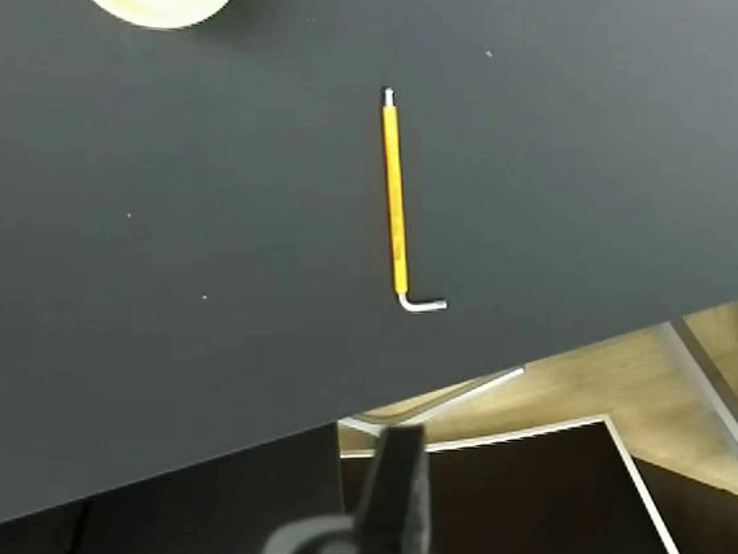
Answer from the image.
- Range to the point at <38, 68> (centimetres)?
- About 59.8 cm.
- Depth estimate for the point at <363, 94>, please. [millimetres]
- About 612 mm.
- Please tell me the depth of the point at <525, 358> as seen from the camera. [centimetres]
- About 71.0 cm.
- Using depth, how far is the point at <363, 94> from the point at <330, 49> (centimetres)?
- About 3.3 cm.
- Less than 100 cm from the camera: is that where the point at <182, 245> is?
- Yes.
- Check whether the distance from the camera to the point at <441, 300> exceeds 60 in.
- No.
